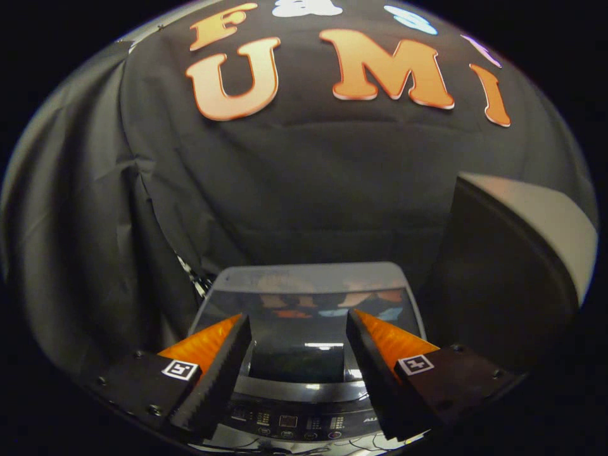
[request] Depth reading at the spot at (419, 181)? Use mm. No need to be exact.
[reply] 556
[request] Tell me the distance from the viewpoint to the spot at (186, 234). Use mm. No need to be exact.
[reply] 726
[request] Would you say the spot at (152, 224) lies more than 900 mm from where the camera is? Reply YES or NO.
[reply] NO
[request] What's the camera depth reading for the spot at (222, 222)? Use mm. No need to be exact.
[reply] 762
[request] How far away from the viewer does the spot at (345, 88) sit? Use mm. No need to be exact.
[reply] 424
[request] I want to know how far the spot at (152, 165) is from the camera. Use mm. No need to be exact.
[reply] 542
